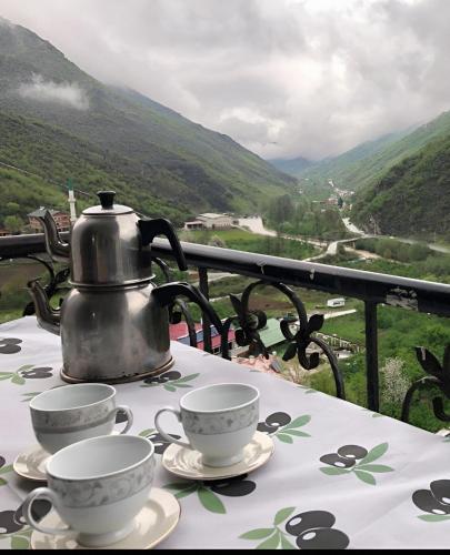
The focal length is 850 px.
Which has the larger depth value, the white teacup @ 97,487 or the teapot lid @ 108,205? teapot lid
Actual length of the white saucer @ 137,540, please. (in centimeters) 14.7
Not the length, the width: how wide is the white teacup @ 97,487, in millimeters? 100
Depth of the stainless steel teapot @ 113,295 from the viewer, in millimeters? 1173
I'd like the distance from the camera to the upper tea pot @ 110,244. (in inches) 46.5
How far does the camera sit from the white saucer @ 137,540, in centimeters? 81.5
